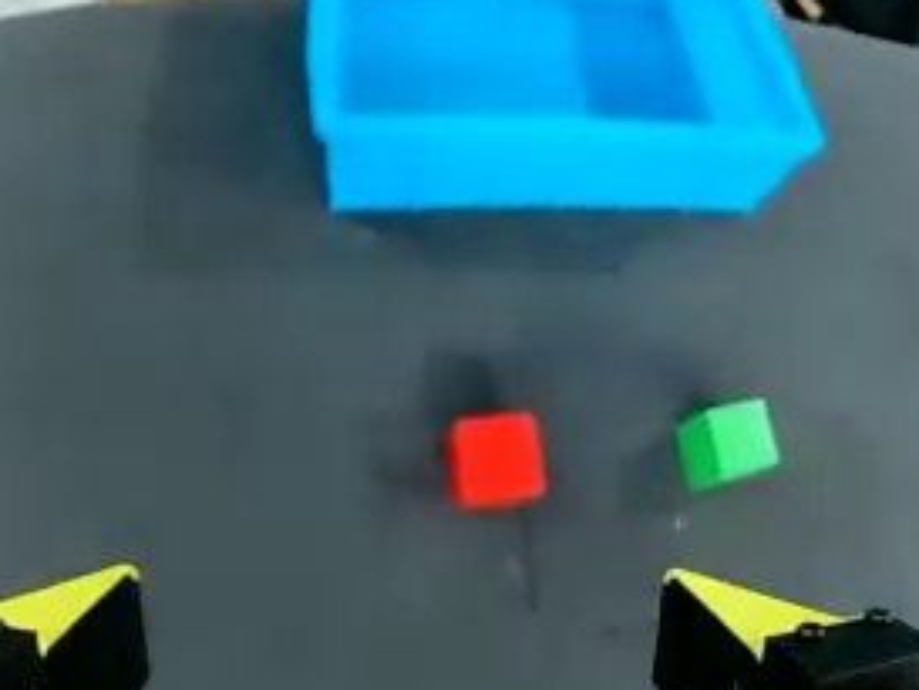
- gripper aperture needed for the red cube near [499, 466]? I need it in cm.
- around 3.7 cm
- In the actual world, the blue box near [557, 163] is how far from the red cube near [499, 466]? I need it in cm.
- around 12.9 cm
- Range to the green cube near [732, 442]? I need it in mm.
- around 267 mm
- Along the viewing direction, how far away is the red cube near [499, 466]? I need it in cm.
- around 25.6 cm
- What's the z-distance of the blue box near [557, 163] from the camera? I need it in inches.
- around 11.5 in
